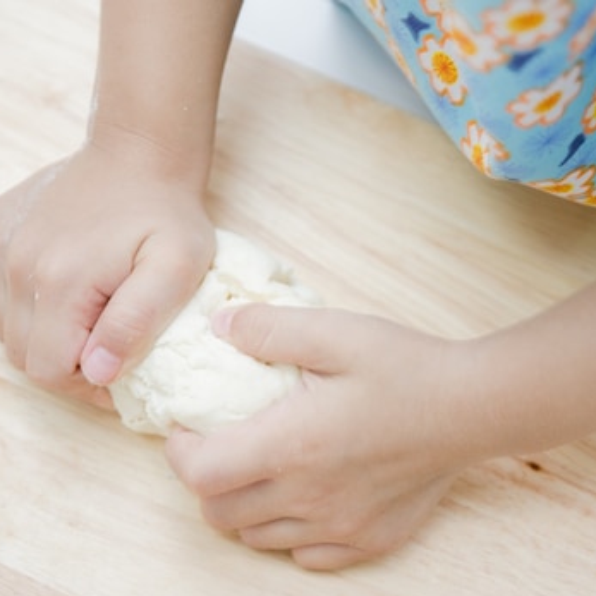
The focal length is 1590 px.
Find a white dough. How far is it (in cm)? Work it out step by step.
Location: (208, 359)
Edge pixels: (153, 431), (277, 258)
Span in the image = √((277 − 153)² + (431 − 258)²) = 213 px
Real span ≈ 7.0 cm
Depth = focal length × real span / span in the image = 1590 × 7.0 / 213 = 52.3 cm
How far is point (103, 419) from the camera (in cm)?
55.4
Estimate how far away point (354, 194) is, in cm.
58.1
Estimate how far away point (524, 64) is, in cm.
44.9
